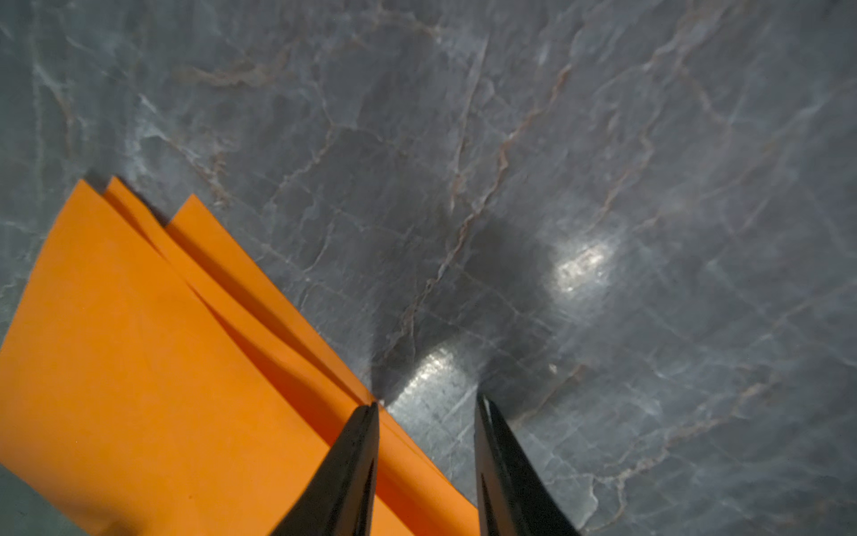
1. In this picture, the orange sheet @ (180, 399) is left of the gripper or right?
Left.
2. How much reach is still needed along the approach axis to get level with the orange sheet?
20 mm.
